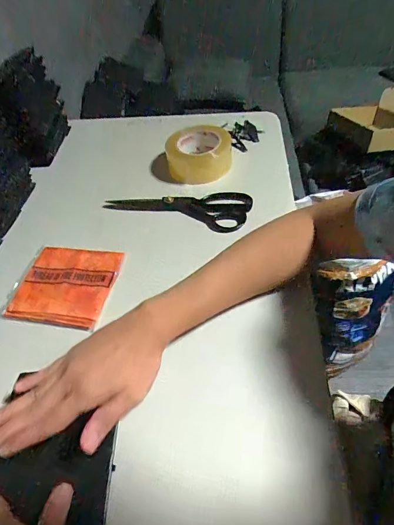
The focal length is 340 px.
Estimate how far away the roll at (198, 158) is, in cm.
61.2
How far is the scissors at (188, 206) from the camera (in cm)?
55.7
